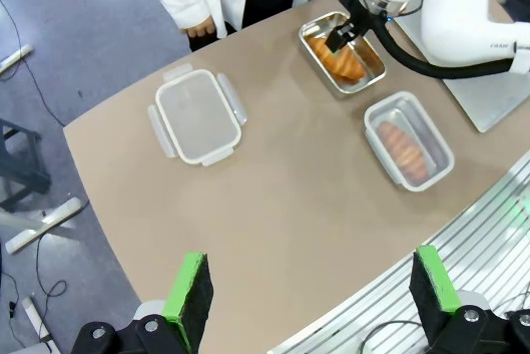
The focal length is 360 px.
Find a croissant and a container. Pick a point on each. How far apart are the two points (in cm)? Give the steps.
Croissant: pixel (342, 64), depth ≈ 74.8 cm
Container: pixel (399, 109), depth ≈ 76.9 cm
Gap in the image plane ≈ 15.6 cm
Depth gap = 76.9 - 74.8 = 2.1 cm
Distance = √(gap in the image plane² + depth gap²) = √(15.6² + 2.1²) = 15.7 cm
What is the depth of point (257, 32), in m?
0.777
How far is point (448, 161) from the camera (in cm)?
70.4
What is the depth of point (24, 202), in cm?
139.7
